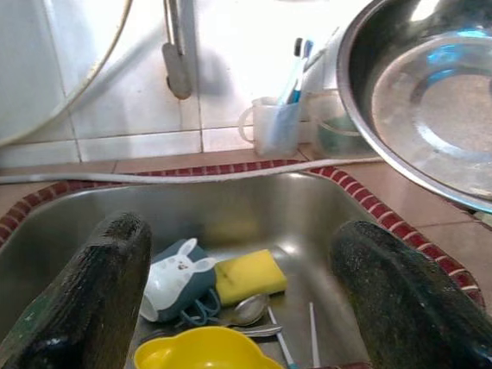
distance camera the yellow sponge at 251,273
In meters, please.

About 0.488 meters.

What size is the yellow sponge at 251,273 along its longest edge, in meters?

It's 0.097 meters long.

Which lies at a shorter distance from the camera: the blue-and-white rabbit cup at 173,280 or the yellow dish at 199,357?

It's the yellow dish.

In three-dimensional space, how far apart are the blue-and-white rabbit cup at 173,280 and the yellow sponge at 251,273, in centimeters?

approx 11.9 centimeters

